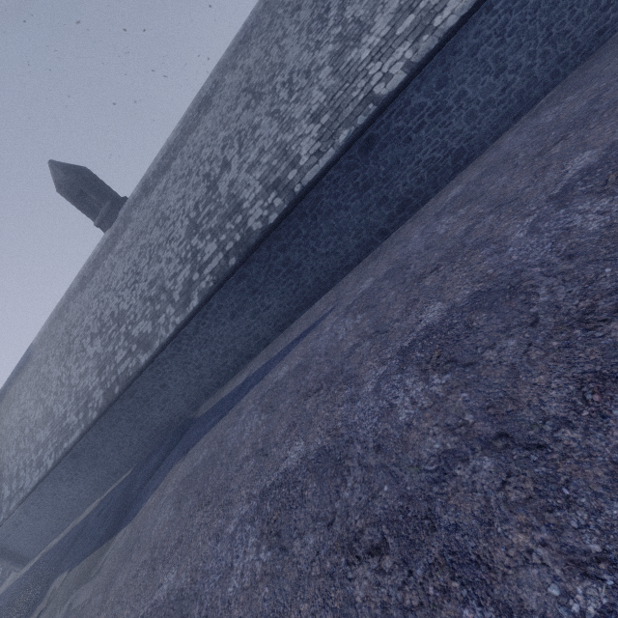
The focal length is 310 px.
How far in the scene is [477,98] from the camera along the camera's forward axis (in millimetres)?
8055

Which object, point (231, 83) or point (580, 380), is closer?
point (580, 380)

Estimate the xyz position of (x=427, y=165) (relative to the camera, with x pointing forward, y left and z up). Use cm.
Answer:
(878, -336, 408)

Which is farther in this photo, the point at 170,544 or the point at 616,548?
the point at 170,544

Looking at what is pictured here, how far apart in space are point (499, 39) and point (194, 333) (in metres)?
12.4

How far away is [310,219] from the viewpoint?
962 cm

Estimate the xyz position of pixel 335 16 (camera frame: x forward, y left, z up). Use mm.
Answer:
(9656, -830, 9128)

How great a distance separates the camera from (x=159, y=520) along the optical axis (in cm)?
780

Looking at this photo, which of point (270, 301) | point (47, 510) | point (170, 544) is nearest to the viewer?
point (170, 544)

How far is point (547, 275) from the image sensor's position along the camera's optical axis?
12.5 feet

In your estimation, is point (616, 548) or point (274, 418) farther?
point (274, 418)

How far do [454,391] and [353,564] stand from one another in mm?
2118

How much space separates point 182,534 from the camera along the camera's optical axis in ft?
21.0

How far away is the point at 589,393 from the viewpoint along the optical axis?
2600mm

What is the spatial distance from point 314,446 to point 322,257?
6.43m

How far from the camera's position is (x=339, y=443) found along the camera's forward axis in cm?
460

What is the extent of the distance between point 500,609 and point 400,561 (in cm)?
88

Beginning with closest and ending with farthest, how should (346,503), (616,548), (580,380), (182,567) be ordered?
(616,548), (580,380), (346,503), (182,567)

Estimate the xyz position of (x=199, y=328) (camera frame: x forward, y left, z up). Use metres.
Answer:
(11.55, 4.10, -0.74)

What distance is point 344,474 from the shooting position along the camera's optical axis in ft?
13.4

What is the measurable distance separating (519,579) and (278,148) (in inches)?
429

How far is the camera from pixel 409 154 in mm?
8688

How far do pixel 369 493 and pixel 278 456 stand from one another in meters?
2.48
